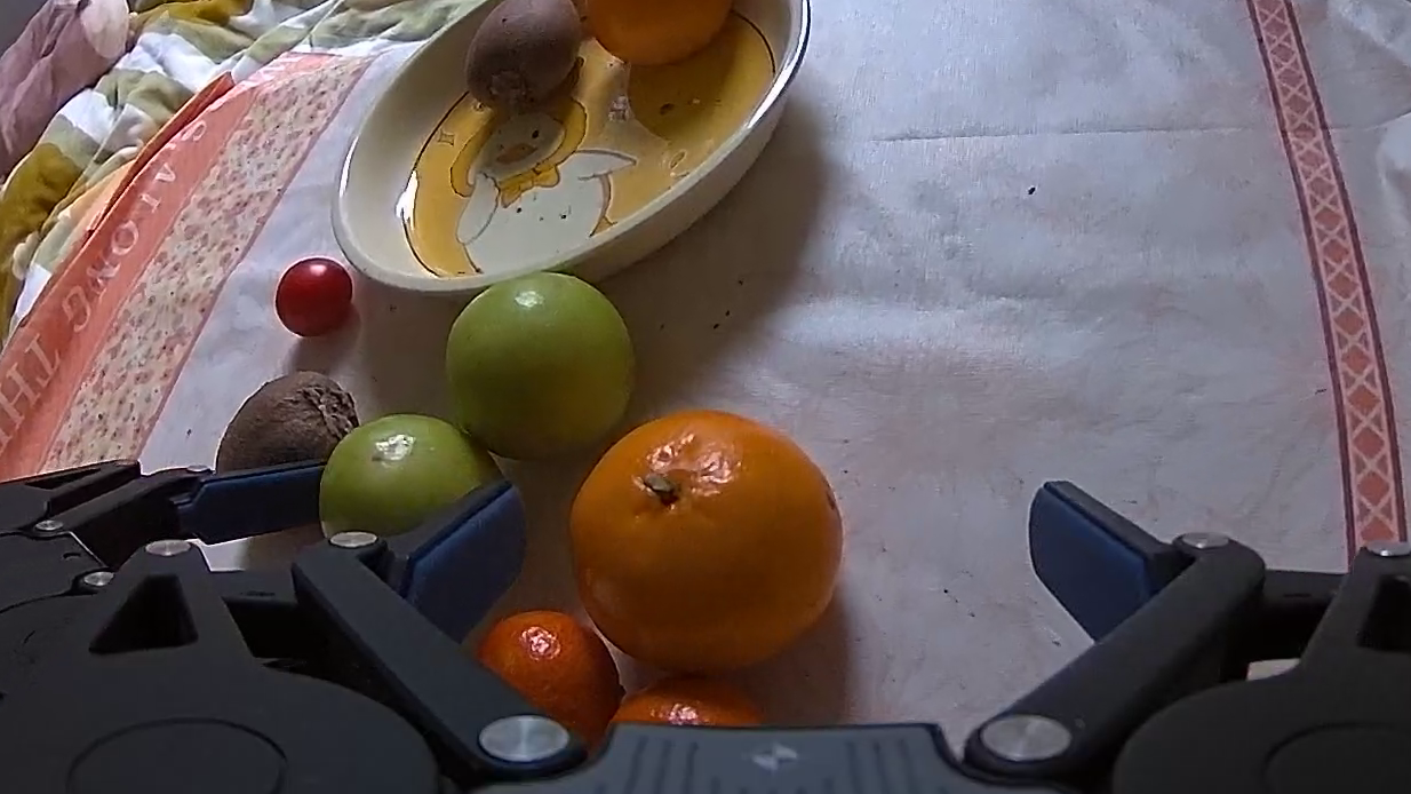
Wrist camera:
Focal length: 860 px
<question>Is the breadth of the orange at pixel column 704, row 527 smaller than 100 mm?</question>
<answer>Yes.</answer>
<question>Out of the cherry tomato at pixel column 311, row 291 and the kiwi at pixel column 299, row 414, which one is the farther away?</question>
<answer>The cherry tomato.</answer>
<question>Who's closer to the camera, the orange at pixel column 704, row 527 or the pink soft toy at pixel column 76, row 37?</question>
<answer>The orange.</answer>
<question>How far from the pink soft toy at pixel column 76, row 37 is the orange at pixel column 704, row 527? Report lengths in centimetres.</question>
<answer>131.1 cm.</answer>
